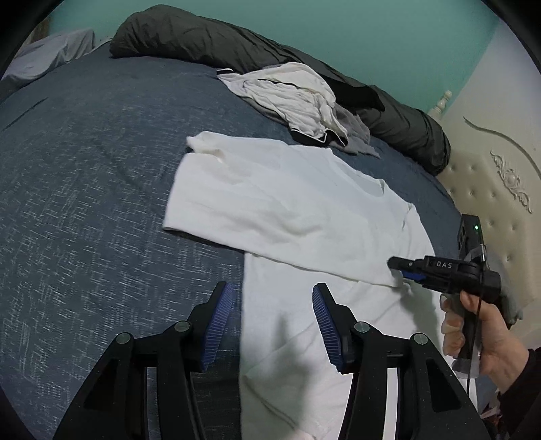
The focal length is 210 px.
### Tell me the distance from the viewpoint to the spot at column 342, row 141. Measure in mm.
Depth: 508 millimeters.

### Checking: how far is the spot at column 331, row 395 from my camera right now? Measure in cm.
14.4 centimeters, roughly.

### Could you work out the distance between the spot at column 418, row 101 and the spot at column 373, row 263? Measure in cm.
It comes to 130.2 centimeters.

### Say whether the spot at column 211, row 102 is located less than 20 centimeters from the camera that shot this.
nope

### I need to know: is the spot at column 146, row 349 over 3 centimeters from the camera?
yep

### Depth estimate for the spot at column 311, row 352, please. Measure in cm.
Depth: 16.6 centimeters.

